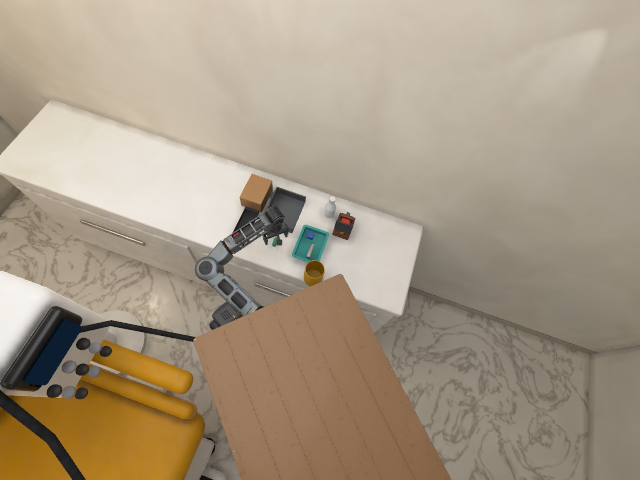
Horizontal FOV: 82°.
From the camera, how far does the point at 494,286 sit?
2.380 meters

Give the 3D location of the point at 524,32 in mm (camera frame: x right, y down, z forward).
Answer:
(571, -580, 1035)

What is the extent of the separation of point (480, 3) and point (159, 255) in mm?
2102

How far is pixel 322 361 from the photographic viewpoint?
1269 millimetres

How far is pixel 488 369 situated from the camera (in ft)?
8.844

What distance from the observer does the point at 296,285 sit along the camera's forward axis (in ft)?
6.480

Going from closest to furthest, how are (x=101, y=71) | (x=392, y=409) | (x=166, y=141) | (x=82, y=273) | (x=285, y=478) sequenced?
(x=285, y=478) < (x=392, y=409) < (x=101, y=71) < (x=166, y=141) < (x=82, y=273)

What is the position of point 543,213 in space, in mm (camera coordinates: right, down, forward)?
(991, -118, 1643)

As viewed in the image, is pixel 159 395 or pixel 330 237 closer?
pixel 159 395

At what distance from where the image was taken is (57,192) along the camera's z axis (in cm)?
193.8

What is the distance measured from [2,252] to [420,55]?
3.149 metres

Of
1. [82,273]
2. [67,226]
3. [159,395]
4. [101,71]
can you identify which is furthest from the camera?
[82,273]

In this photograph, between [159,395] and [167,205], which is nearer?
[159,395]

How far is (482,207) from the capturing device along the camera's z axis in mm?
1744

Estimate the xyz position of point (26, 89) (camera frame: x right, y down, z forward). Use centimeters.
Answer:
(-172.4, -88.4, 217.6)

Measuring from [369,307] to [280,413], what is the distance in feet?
2.751

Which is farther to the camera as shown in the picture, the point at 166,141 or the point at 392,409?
the point at 166,141

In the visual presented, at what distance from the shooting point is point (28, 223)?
2.839 metres

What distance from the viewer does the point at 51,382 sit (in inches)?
52.38

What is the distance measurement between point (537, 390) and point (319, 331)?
2.206 meters

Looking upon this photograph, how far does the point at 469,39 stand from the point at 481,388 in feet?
7.753

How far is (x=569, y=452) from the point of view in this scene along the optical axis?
8.245ft

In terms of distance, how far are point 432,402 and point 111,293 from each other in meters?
2.406
